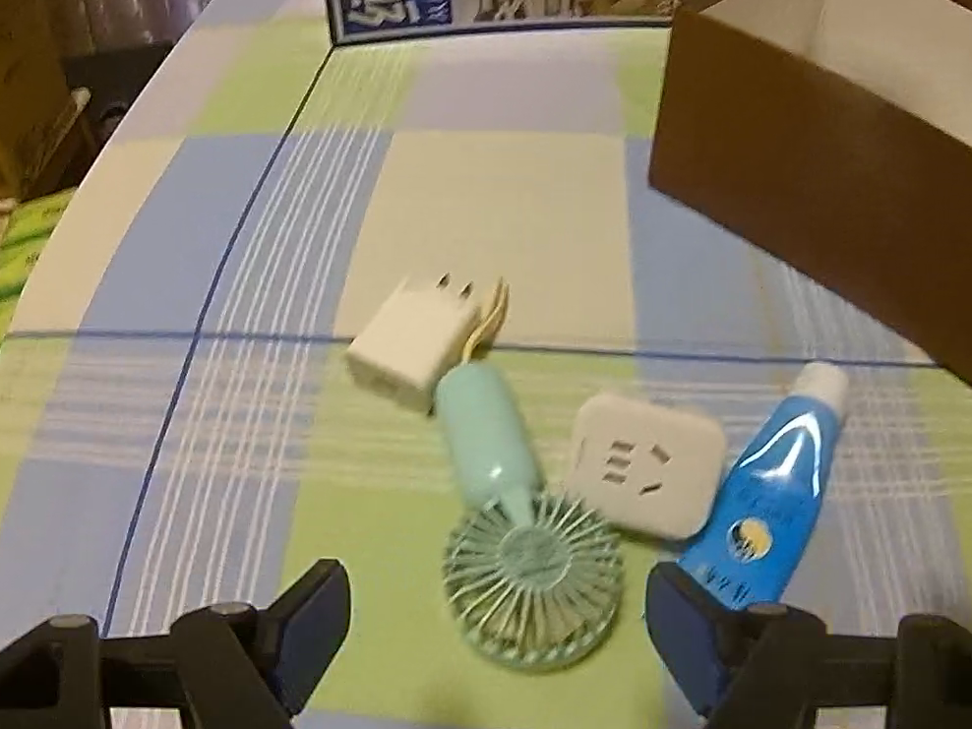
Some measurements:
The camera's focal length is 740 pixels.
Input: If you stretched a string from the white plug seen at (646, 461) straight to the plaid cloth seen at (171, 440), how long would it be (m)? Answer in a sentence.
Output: The white plug seen at (646, 461) and the plaid cloth seen at (171, 440) are 0.207 metres apart.
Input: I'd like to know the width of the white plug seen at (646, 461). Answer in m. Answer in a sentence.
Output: The breadth of the white plug seen at (646, 461) is about 0.056 metres.
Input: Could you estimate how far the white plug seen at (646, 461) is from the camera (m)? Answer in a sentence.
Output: The z-distance from the camera to the white plug seen at (646, 461) is 0.262 metres.
